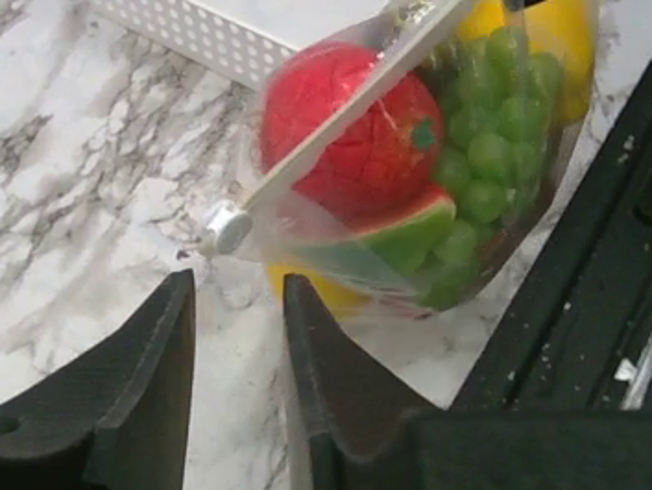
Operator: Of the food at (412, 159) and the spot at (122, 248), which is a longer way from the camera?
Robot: spot at (122, 248)
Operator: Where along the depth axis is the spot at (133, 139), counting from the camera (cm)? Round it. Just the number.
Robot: 56
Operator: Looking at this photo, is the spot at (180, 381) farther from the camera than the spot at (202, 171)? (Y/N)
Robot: N
